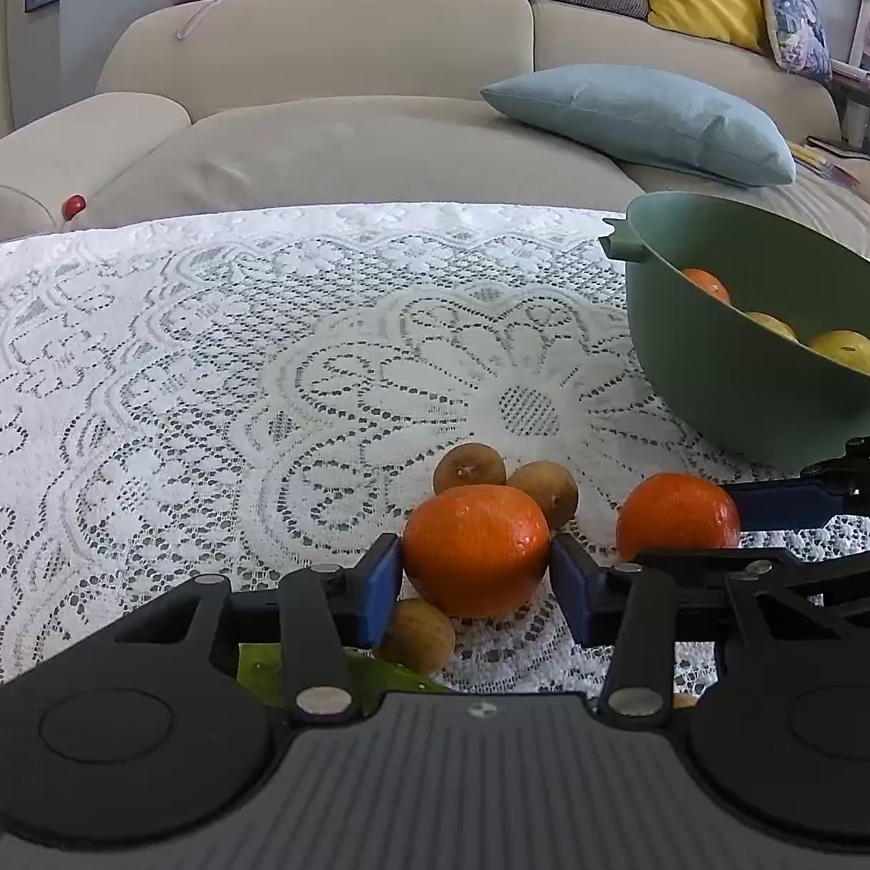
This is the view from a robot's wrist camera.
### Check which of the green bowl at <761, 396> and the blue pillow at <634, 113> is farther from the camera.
The blue pillow.

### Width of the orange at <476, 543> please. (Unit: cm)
Around 4.0 cm.

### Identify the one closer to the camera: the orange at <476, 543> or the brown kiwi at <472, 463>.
The orange.

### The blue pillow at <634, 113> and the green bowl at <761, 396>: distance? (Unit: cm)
Around 59.0 cm.

